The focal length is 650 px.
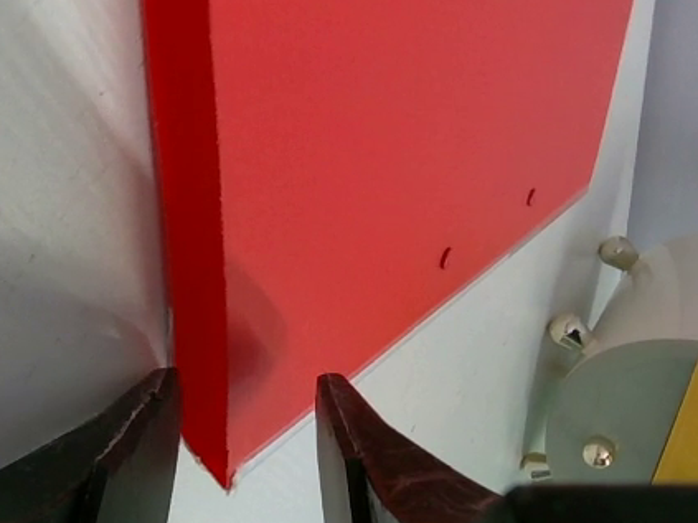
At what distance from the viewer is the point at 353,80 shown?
158 mm

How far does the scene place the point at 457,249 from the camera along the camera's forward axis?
24.3cm

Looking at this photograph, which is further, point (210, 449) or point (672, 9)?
point (672, 9)

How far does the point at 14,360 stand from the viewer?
0.11m

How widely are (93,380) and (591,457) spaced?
1.456 feet

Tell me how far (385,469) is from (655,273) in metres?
0.50

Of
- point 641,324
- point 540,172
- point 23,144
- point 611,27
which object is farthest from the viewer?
point 641,324

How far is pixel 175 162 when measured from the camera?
0.13 meters

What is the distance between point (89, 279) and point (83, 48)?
0.04m

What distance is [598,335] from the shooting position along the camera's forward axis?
49.8cm

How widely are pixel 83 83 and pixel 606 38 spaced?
11.36 inches

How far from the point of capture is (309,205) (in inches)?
6.08

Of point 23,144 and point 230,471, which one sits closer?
point 23,144

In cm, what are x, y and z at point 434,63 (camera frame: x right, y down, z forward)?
(2.3, -5.5, 19.1)

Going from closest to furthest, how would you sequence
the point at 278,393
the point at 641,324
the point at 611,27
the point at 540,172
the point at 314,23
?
the point at 314,23
the point at 278,393
the point at 540,172
the point at 611,27
the point at 641,324

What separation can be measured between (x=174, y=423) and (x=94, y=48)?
0.08 m

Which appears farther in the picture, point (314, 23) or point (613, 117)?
point (613, 117)

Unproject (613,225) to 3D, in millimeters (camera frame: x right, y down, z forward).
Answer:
(230, -30, 604)

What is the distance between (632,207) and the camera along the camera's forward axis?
2.177 ft

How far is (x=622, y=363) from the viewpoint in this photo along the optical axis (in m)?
0.46

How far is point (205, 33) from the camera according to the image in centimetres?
11.6

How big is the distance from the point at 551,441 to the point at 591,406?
0.179ft

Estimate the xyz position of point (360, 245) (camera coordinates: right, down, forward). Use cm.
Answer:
(0.3, -0.4, 18.0)
